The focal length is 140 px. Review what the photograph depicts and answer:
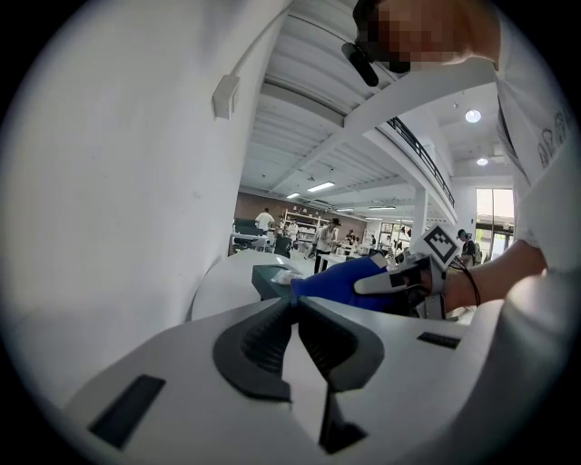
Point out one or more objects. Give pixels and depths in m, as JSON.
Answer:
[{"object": "cloth", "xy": [337, 281], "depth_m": 0.220}]

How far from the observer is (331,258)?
269.1 centimetres

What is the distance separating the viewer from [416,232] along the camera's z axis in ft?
7.621

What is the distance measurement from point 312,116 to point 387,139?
1209mm

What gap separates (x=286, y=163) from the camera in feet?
10.396

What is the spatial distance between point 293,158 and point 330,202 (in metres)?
2.375

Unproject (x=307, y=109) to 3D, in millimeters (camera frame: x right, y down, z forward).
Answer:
(200, -1417, 1282)

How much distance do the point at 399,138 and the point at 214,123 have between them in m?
2.638

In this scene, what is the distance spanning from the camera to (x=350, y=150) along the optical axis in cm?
215.4

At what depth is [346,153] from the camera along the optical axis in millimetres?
2276

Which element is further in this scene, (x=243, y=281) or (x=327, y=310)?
(x=243, y=281)

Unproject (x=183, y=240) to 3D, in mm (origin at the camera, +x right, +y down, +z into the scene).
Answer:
(-254, 22, 280)

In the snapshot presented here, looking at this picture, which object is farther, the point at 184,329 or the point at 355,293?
the point at 355,293

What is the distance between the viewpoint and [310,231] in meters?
4.738

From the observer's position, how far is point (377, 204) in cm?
388.8

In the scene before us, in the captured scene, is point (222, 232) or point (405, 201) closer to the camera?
point (222, 232)

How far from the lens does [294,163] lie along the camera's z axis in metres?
3.059

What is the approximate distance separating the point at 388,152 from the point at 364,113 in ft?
2.539
